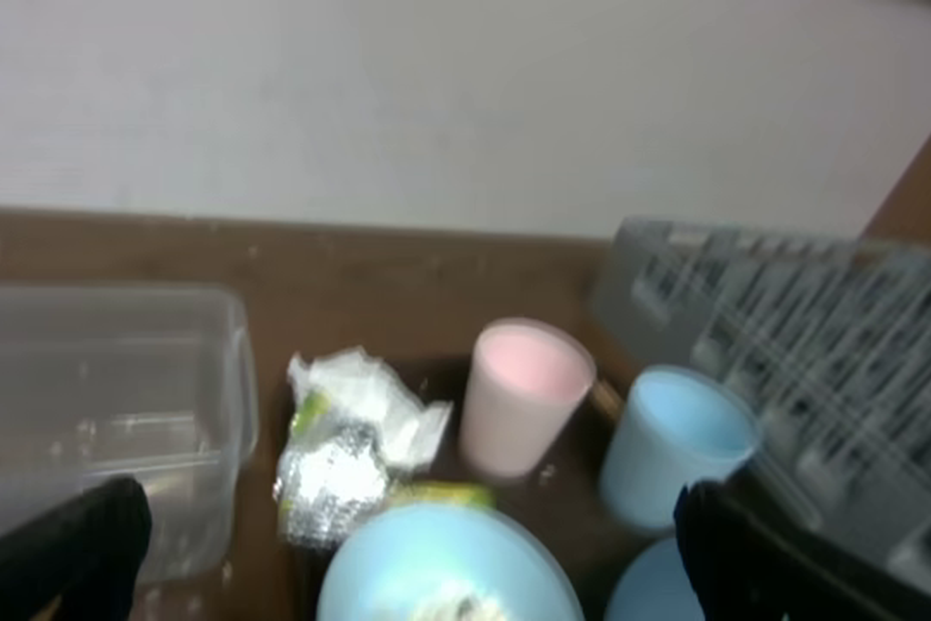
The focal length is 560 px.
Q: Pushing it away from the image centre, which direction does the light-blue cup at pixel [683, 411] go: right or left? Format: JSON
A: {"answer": "right"}
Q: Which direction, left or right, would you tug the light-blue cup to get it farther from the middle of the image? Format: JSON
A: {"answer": "right"}
